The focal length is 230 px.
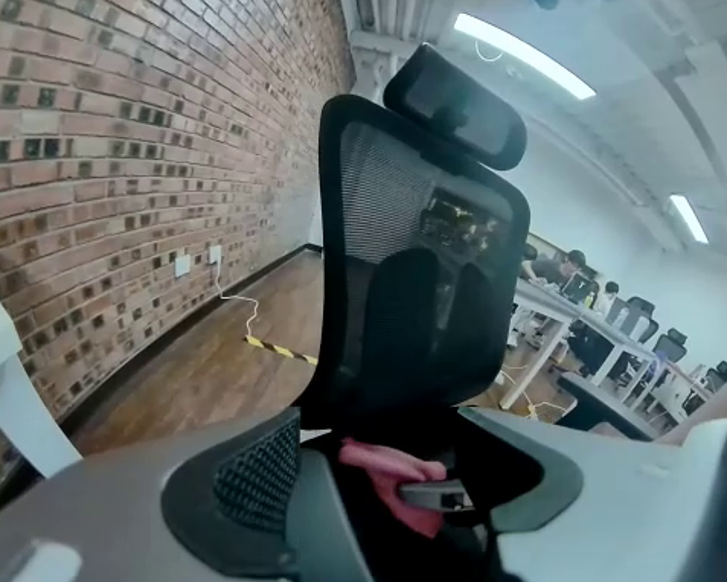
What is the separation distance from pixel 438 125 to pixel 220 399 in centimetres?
114.3

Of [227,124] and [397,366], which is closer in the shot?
[397,366]

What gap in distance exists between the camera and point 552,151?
218.6cm

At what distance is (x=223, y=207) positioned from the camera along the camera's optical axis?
110.0cm

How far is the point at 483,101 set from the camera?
37.5cm

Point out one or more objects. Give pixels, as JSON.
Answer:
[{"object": "armrest", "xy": [343, 573]}]

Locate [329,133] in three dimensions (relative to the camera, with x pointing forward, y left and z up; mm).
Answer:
(288, 49, 222)

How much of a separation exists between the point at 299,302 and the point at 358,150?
4.986 feet

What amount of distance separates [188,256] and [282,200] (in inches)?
41.57

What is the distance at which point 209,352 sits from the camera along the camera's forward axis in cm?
100.3

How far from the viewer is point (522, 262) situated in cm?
47.0

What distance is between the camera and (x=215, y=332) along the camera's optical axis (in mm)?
1138

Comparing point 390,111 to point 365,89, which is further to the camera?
point 365,89

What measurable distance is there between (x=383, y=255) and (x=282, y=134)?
158.1cm

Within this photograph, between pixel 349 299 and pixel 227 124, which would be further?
pixel 227 124

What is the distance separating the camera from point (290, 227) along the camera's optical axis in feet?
7.151

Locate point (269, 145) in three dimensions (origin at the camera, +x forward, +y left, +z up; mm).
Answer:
(1282, 604, 925)

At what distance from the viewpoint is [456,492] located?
0.189 meters
